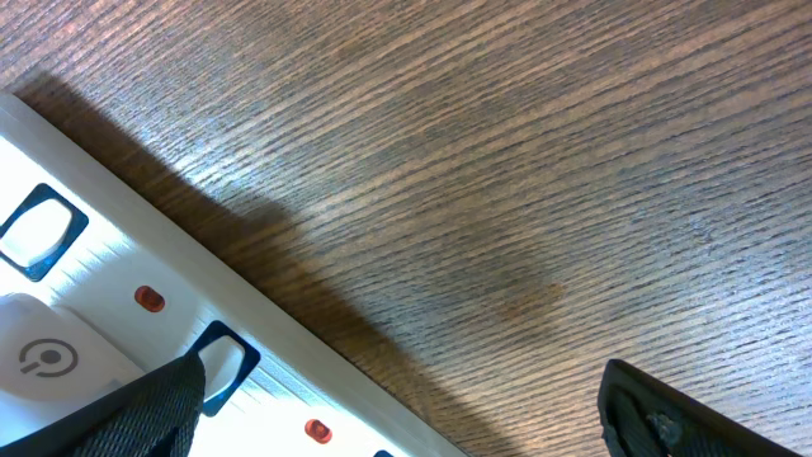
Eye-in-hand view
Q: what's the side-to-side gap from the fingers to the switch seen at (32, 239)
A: 90 mm left
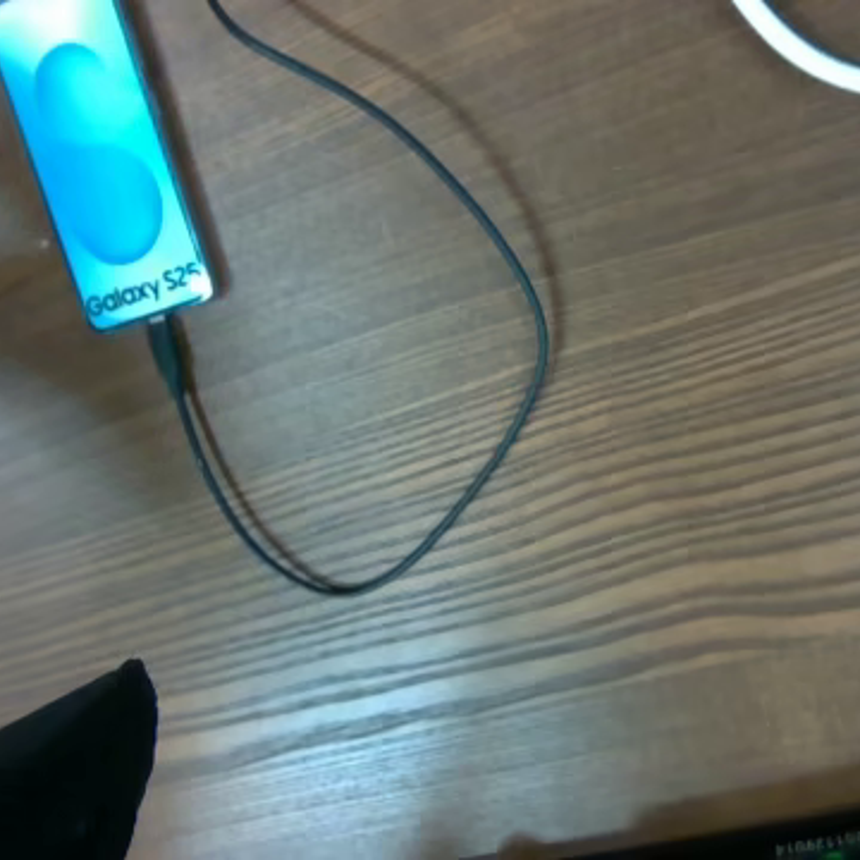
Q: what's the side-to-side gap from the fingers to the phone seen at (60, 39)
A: 203 mm left
